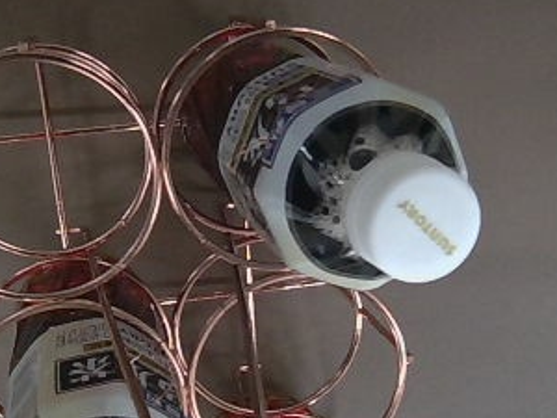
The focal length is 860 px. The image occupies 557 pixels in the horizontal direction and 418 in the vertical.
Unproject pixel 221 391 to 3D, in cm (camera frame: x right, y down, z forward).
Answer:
(-3.0, 9.7, 45.4)

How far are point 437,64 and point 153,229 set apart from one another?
0.16 meters

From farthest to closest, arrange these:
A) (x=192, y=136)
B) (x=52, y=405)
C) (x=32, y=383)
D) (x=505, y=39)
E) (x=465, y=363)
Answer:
1. (x=465, y=363)
2. (x=505, y=39)
3. (x=192, y=136)
4. (x=32, y=383)
5. (x=52, y=405)

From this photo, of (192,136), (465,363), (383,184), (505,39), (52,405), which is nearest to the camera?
(383,184)

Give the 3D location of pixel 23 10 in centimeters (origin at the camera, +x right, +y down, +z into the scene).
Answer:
(-11.9, -9.2, 40.7)

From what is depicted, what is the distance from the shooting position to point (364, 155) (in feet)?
0.84

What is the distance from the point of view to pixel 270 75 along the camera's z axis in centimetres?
33.2

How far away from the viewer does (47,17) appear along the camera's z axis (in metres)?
0.41

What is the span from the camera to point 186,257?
438mm

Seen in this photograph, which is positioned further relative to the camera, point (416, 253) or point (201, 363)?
point (201, 363)

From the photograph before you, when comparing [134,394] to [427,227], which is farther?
[134,394]

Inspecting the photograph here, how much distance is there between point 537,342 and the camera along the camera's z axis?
0.47 m

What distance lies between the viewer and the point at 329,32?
0.43 meters

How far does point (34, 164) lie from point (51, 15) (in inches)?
2.77

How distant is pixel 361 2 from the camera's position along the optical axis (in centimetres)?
42.6

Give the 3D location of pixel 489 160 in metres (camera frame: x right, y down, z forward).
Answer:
(0.106, -0.024, 0.448)

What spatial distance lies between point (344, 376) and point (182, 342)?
0.09 metres

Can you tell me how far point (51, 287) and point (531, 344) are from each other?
0.26 m

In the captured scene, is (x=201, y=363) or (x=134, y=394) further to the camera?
(x=201, y=363)

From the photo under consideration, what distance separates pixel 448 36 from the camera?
0.43 m

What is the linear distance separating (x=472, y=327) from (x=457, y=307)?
0.048ft

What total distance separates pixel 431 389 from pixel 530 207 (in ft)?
0.36

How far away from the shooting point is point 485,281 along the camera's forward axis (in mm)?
460
